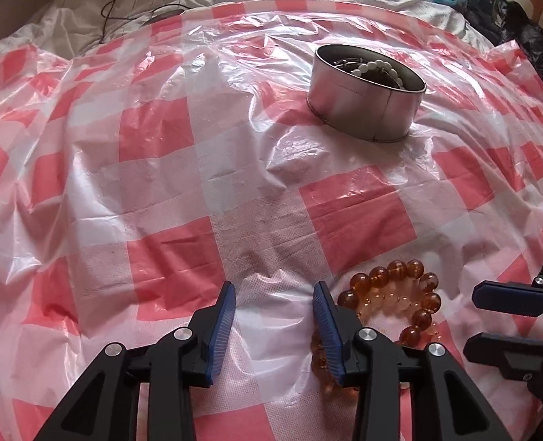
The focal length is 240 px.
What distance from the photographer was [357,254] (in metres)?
0.123

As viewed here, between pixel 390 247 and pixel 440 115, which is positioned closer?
pixel 390 247

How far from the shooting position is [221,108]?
0.162 metres

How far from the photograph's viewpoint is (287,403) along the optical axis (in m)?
0.082

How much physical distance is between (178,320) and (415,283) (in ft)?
0.428

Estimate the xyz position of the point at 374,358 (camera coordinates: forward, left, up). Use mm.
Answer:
(61, -32, -43)

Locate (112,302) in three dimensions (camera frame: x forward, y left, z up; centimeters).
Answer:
(11.0, 9.2, -4.6)

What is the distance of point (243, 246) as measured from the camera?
12.9 cm

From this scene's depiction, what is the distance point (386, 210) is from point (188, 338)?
120mm

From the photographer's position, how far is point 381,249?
122 millimetres

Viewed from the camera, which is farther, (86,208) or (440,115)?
(440,115)

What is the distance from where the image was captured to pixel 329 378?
91 millimetres

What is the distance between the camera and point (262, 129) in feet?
0.501

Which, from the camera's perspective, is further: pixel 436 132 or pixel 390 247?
pixel 436 132

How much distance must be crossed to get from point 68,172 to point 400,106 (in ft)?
0.785

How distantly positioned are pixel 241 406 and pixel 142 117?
19.4 cm

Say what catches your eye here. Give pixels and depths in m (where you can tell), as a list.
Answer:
- white bead bracelet (375, 66)
- round metal tin (359, 106): 0.149 m
- paler bead bracelet (391, 300)
- pink-checked plastic sheet (359, 212): 0.128 m
- amber bead bracelet (416, 269)

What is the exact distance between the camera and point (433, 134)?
0.170 metres
